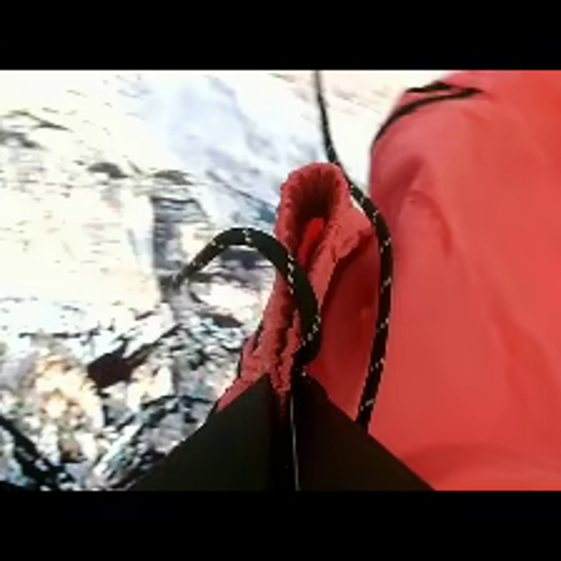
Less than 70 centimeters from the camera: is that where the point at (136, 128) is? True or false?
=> true
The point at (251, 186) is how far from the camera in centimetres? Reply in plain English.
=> The z-distance from the camera to the point at (251, 186) is 32.3 centimeters.
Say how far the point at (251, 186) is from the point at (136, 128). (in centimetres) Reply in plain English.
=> The Euclidean distance from the point at (251, 186) to the point at (136, 128) measures 6.7 centimeters.
